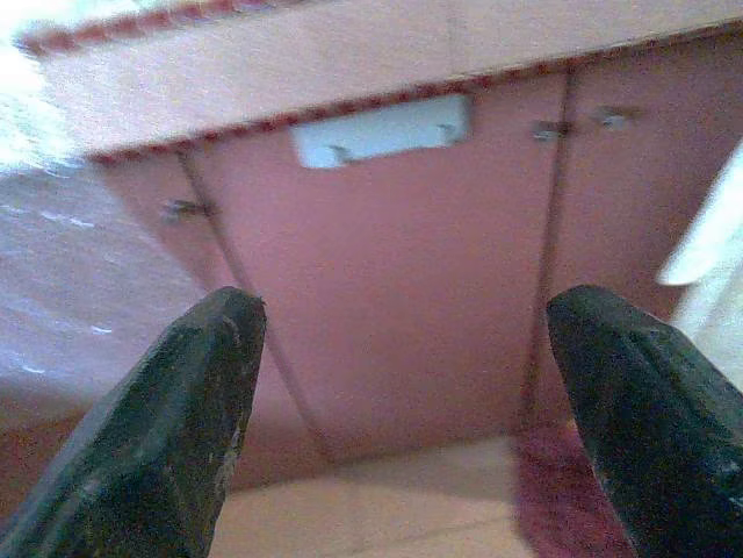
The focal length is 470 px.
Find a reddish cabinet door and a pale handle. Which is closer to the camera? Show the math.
Reddish cabinet door: pixel (384, 291), depth ≈ 56.2 cm
Pale handle: pixel (377, 131), depth ≈ 40.4 cm
Depths: 40.4 < 56.2
Closer to the camera: pale handle
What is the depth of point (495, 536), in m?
0.769
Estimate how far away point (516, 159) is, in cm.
45.7
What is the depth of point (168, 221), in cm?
42.6
